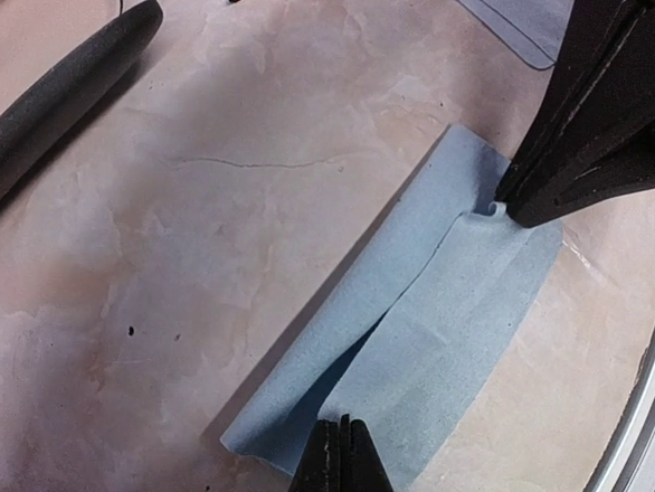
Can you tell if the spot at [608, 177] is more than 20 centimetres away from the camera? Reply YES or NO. NO.
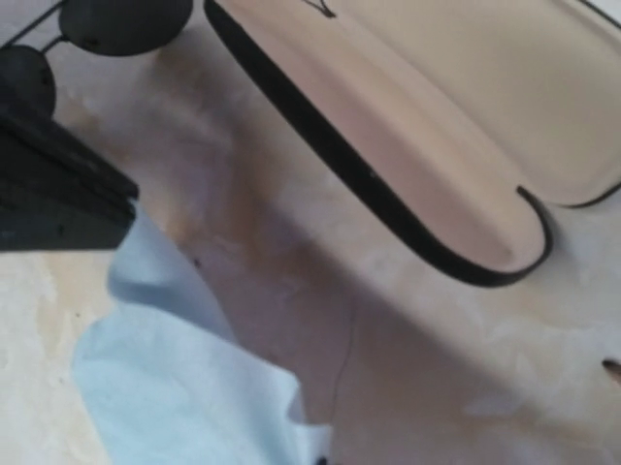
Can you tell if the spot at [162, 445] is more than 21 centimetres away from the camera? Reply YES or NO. NO.
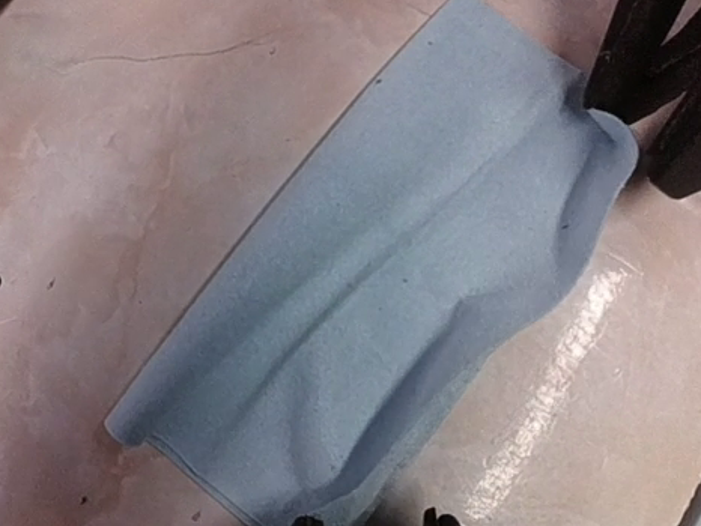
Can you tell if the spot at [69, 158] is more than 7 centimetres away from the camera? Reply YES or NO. YES.
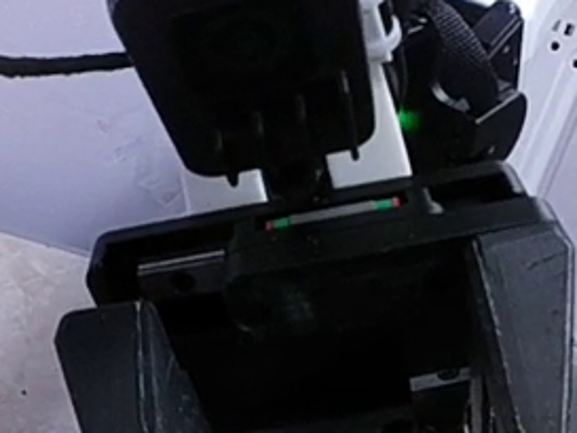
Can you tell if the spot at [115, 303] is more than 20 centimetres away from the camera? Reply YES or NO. NO.
